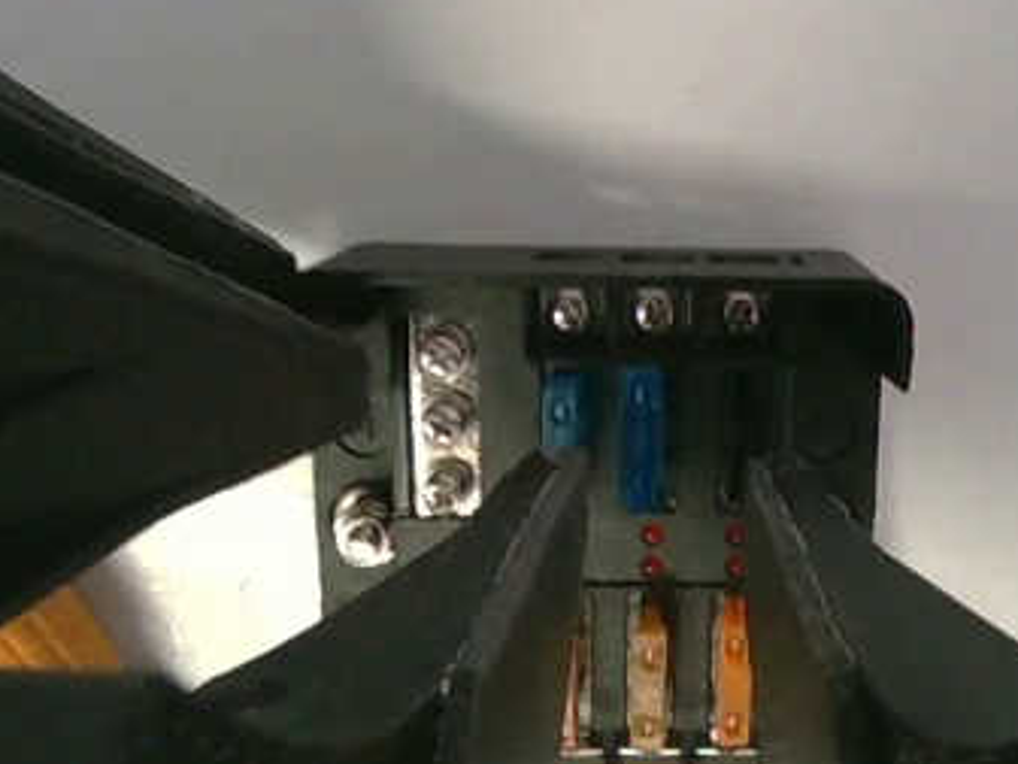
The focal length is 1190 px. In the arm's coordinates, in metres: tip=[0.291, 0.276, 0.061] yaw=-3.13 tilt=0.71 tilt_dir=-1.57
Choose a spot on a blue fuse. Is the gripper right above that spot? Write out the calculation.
Blue fuse: at (646, 392)
Going straight down, the gripper lands at: (643, 439)
Gap right in the image ≈ 0.001 m
Gap up in the image ≈ 0.007 m
Image right, in the arm's axes = (cos(yaw), sin(yaw)) = (cos(-3.13), sin(-3.13)) = (-1.000, -0.012)
Image up, in the arm's axes = (-sin(yaw), cos(yaw)) = (0.012, -1.000)
Move = gap right × image right + gap up × image up = 0.001 × (-1.000, -0.012) + 0.007 × (0.012, -1.000) = (-0.001, -0.007) m
New position = tip + move = (0.291, 0.276) + (-0.001, -0.007) = (0.290, 0.269) m
Length of the move = √((-0.001)² + (-0.007)²) = 0.007 m
Lined up (within 0.02 m)? 0.007 < 0.02, so yes
